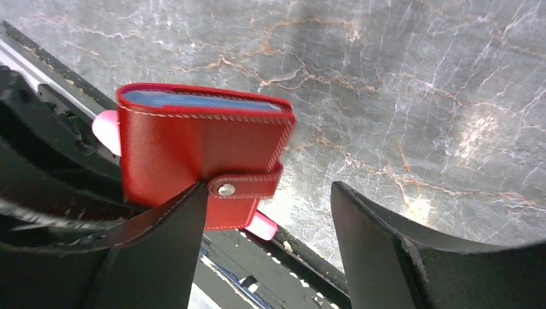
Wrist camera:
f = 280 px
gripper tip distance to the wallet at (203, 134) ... 0.05 m
